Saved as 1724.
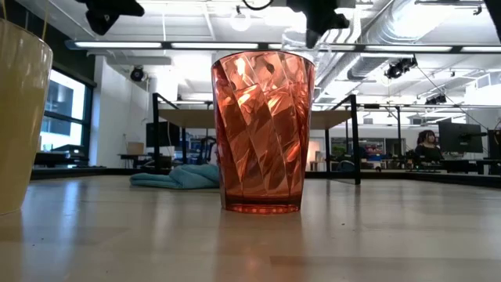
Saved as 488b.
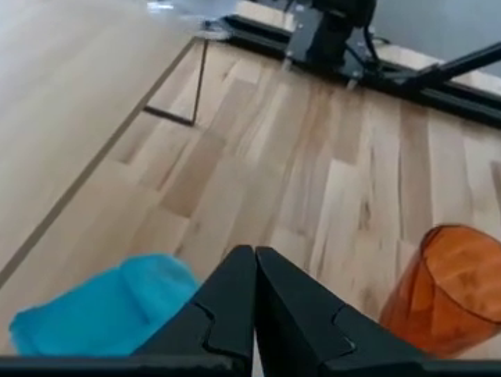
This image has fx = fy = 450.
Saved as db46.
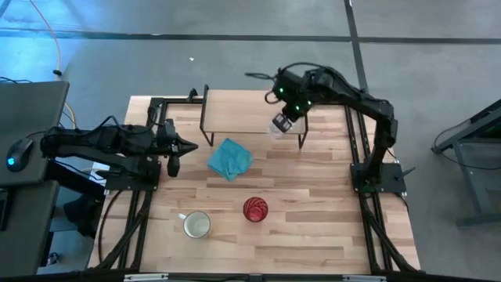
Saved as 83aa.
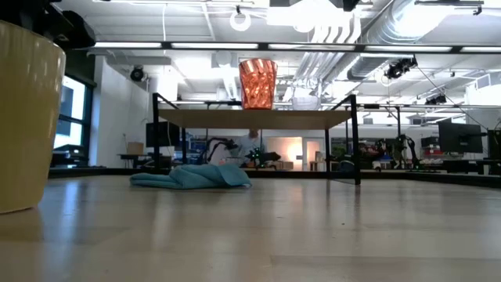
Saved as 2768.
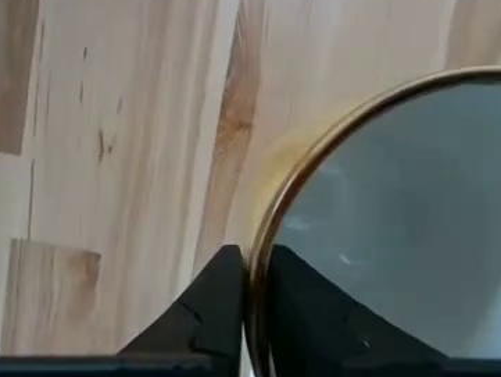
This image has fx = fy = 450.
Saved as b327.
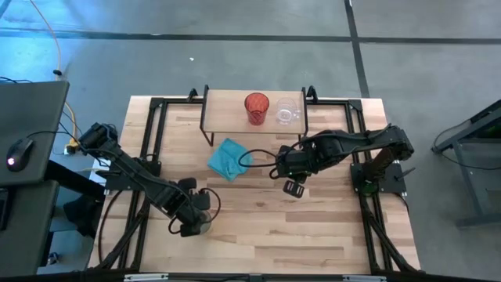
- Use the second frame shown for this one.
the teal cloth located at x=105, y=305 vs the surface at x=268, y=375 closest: The surface at x=268, y=375.
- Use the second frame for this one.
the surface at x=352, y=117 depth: 66 centimetres.
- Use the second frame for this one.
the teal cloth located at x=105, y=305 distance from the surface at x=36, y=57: 21 centimetres.
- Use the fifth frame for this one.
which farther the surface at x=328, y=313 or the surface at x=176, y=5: The surface at x=176, y=5.
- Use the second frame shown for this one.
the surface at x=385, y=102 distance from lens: 71 centimetres.
